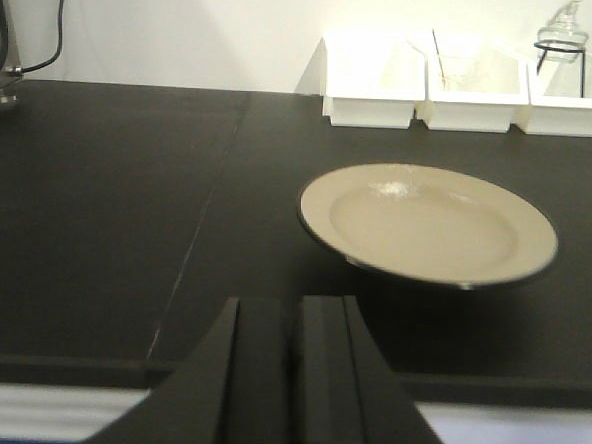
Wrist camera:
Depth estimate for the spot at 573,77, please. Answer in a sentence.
I'd estimate 86.4cm.
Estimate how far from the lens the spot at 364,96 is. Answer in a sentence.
It's roughly 77.2cm from the lens.
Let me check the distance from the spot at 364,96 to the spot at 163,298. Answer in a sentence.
It's about 50.1cm.
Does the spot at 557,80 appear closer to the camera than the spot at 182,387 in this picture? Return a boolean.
false
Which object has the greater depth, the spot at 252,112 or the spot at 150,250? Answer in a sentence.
I'd go with the spot at 252,112.
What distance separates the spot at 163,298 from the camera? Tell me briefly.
Around 40.0cm.
